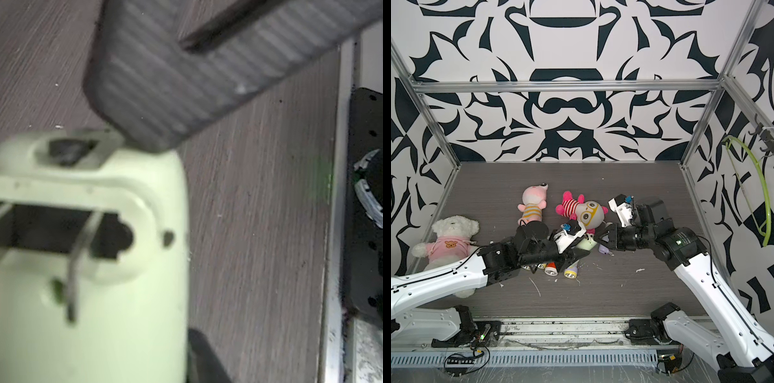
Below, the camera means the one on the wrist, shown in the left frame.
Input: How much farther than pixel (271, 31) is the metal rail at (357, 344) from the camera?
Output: 30.4cm
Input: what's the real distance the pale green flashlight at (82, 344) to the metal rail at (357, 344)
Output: 32.9cm
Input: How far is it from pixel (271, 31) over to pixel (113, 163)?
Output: 2.8cm
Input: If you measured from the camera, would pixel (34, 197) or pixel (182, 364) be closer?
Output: Pixel (34, 197)
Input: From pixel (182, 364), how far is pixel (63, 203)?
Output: 3.6cm
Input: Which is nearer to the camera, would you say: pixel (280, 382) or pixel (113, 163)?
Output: Pixel (113, 163)
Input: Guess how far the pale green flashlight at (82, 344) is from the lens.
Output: 6.9cm
